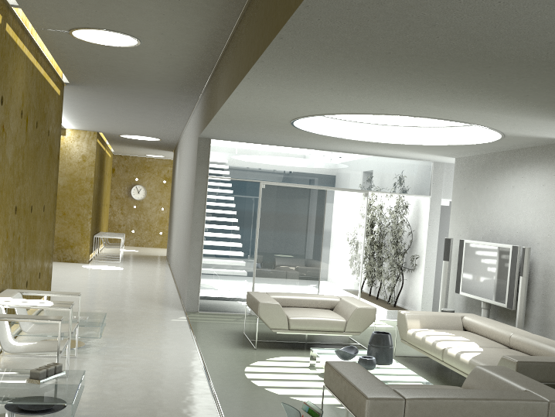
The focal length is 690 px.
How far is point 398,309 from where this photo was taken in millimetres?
11940

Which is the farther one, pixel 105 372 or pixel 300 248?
pixel 300 248

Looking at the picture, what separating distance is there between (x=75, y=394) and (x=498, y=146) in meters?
6.17

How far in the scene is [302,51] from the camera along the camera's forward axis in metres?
4.54

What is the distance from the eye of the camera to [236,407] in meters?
5.64

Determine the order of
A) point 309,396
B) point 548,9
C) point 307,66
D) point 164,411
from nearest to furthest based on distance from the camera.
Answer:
1. point 548,9
2. point 307,66
3. point 164,411
4. point 309,396

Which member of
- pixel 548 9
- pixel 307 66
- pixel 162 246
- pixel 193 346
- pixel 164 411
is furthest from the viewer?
pixel 162 246

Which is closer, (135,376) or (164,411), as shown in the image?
(164,411)

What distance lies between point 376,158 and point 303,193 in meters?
1.37

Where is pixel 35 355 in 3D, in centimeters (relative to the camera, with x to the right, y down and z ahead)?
(-244, 148, 697)

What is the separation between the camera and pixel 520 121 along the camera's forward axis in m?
6.60

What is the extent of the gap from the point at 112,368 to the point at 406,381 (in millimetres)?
2839

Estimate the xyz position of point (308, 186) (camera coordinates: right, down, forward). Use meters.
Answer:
(0.50, -0.34, 10.94)

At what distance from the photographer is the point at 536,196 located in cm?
824

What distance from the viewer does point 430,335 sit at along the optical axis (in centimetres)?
744

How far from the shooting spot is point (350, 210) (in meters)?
11.1

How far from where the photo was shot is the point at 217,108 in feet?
25.5

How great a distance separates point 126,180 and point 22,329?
1922 centimetres

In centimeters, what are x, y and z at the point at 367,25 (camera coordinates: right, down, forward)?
(50, -100, 380)

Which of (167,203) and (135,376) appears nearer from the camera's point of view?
(135,376)

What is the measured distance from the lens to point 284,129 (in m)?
8.80

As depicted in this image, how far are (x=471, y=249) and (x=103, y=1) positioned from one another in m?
5.79

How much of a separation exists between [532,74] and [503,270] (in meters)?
4.28
